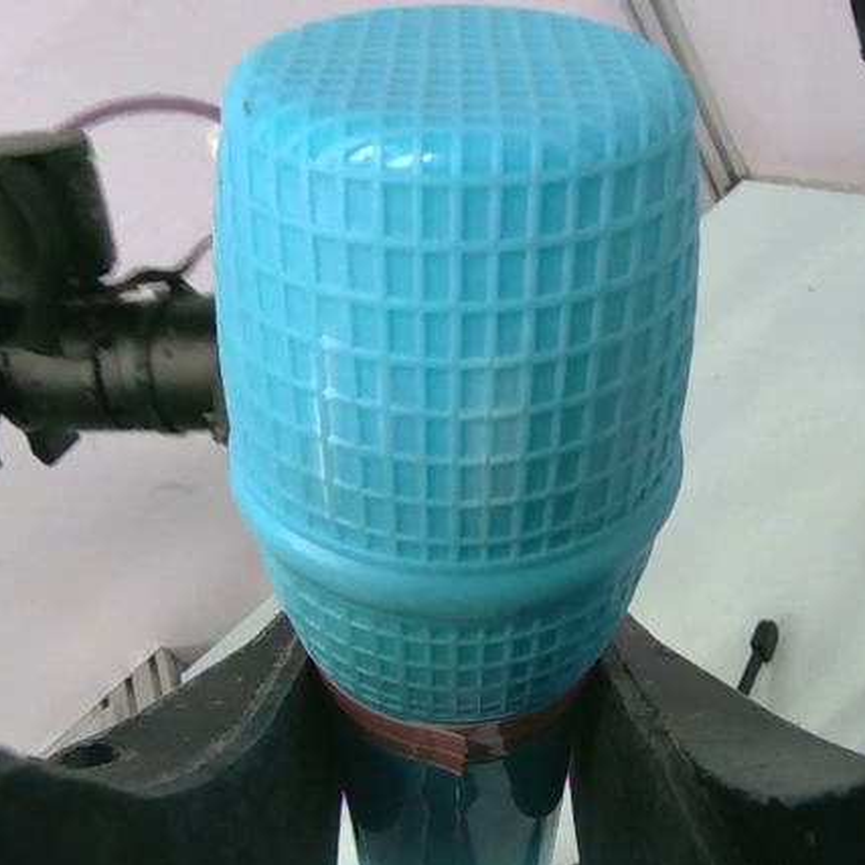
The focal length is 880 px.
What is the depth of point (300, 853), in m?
0.09
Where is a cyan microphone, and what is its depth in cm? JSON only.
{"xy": [454, 238], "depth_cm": 5.9}
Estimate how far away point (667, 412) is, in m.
0.07
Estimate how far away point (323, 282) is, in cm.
6.2
